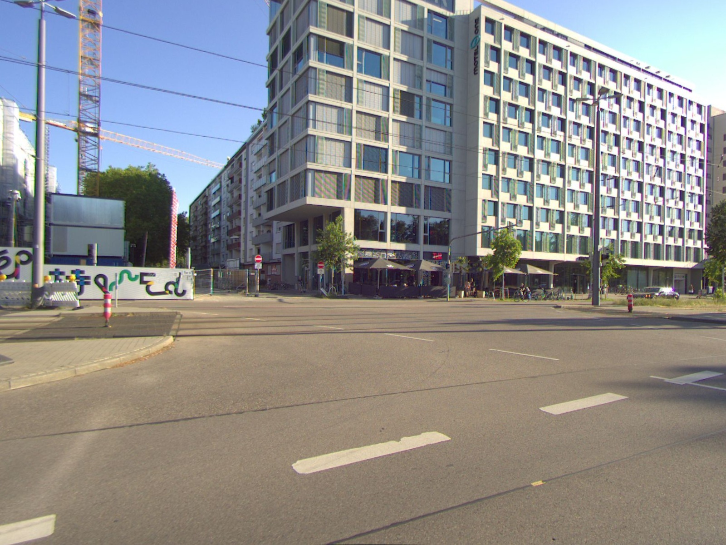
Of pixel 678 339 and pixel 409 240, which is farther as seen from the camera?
pixel 409 240

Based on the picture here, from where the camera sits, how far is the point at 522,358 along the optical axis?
772cm

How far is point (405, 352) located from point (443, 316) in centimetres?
768

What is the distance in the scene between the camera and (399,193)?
47.2 metres

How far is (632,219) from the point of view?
2515 inches

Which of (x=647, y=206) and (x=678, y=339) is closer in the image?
(x=678, y=339)

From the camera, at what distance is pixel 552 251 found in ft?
182

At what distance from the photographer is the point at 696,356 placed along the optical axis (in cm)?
834

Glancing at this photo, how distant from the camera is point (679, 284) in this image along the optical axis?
74.9 meters

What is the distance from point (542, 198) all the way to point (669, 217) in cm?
2954

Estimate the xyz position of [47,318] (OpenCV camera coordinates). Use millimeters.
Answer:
(-8797, 1240, 12662)

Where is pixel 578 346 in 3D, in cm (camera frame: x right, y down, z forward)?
(453, 149, 925)

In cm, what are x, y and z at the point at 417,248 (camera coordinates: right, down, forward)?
(591, -253, 4824)

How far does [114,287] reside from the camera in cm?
2911

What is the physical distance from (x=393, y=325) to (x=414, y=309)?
5644mm

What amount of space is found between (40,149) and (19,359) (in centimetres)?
1635

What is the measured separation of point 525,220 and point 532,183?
14.8ft

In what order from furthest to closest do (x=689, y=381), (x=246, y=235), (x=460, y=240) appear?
1. (x=246, y=235)
2. (x=460, y=240)
3. (x=689, y=381)

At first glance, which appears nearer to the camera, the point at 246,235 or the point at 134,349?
the point at 134,349

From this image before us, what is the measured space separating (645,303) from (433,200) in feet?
89.1

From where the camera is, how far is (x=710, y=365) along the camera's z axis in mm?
7417

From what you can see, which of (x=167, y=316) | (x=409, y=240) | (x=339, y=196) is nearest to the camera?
(x=167, y=316)

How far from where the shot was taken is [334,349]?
8.15 metres
